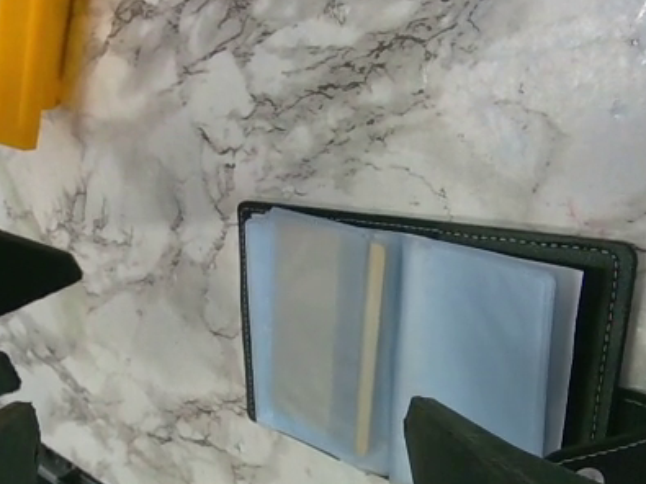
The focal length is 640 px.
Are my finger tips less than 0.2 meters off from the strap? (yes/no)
yes
